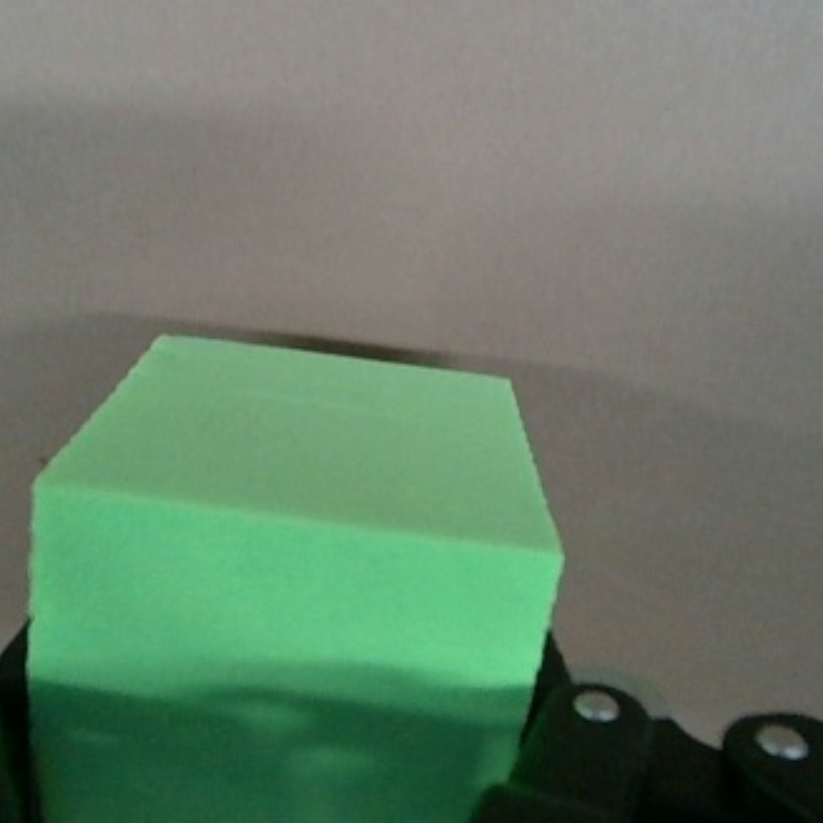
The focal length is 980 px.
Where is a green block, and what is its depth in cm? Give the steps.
Pixel: (297, 560)
Endpoints: (34, 597), (551, 603)
Span in pixels = √((551 - 34)² + (603 - 597)²) = 517 px
Physical span ≈ 5.8 cm
Depth = focal length × physical span / span in pixels = 980 × 5.8 / 517 = 11.0 cm
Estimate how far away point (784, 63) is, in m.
0.17
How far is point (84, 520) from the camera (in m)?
0.11
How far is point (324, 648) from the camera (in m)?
0.11
